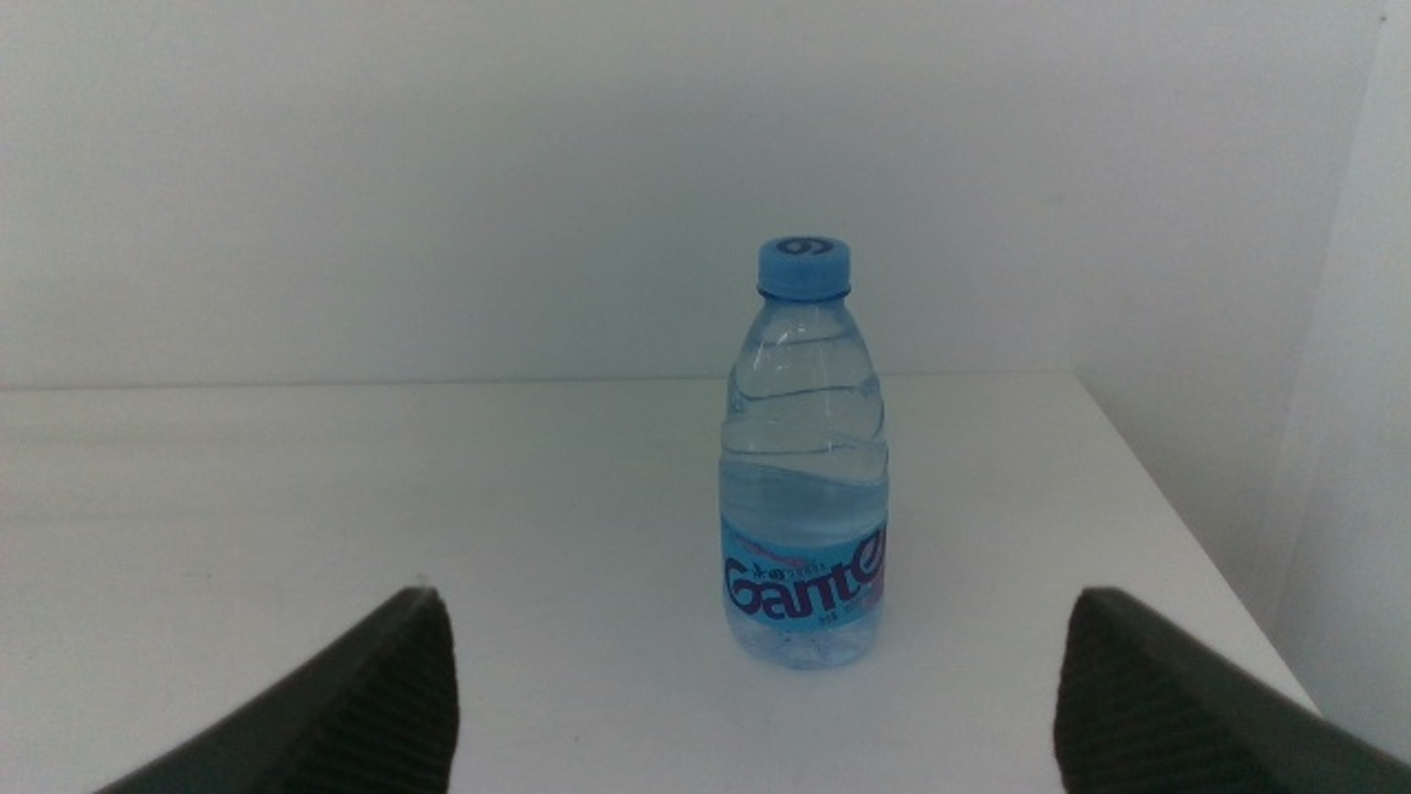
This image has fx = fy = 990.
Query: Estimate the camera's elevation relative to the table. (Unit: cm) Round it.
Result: 26
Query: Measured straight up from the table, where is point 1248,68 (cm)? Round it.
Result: 19
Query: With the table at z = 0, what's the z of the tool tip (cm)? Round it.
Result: 18
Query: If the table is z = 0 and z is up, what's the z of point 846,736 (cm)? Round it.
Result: 0
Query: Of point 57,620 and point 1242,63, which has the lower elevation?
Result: point 57,620
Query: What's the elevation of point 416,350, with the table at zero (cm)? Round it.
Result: 2
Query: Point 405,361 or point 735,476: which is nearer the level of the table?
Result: point 405,361
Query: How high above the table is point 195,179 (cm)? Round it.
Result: 14
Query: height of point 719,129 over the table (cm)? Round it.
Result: 16
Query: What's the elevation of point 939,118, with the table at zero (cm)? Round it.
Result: 17
